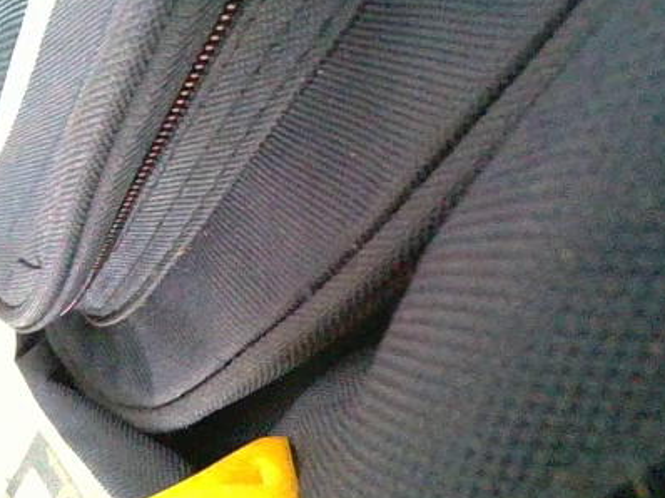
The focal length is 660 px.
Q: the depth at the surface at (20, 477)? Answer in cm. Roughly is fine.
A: 47
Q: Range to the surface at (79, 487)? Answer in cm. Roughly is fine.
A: 41
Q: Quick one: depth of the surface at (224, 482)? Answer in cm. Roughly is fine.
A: 8
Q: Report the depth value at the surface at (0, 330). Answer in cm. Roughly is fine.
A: 43
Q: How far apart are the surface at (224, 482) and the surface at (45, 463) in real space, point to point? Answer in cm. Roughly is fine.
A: 42
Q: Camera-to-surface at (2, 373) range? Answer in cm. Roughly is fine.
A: 44
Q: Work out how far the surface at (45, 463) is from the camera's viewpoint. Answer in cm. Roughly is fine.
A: 44
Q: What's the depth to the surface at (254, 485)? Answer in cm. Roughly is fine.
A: 8
